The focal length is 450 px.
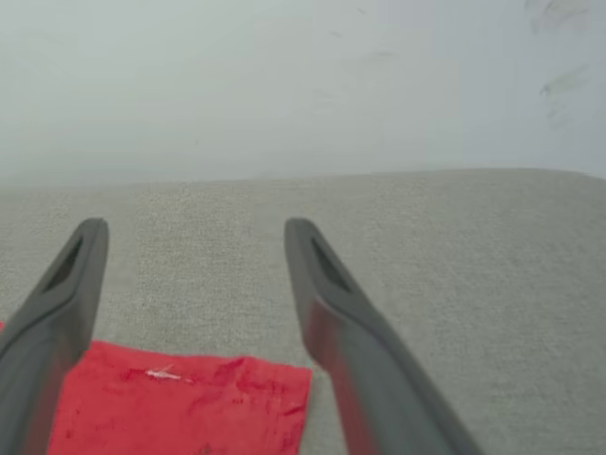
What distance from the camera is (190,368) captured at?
0.25m

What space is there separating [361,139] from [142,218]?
1.059 feet

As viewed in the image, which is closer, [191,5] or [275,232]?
[275,232]

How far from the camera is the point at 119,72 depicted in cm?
51.6

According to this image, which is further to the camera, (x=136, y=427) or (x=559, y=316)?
(x=559, y=316)

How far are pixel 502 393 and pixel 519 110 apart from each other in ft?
1.41

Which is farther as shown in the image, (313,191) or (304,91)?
(304,91)

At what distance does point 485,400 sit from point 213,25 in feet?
1.47

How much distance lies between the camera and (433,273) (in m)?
0.33

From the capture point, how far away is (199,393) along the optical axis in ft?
0.78

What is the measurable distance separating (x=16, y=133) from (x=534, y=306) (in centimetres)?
60.7

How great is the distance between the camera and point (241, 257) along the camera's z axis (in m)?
0.34

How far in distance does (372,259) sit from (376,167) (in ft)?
1.00

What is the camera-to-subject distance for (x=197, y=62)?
1.712 ft

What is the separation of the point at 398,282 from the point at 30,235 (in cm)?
30.0

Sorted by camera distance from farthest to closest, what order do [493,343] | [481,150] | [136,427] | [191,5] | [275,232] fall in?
[481,150]
[191,5]
[275,232]
[493,343]
[136,427]

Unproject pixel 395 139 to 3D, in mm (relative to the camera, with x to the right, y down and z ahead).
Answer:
(113, -112, 603)

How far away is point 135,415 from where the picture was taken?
22.5 cm

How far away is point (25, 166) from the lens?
0.58m

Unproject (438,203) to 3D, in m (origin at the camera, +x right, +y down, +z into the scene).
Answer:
(0.110, -0.021, 0.410)

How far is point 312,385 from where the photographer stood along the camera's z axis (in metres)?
0.25

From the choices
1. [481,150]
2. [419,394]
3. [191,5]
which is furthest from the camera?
[481,150]

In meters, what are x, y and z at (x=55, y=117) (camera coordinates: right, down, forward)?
(-0.329, -0.148, 0.541)
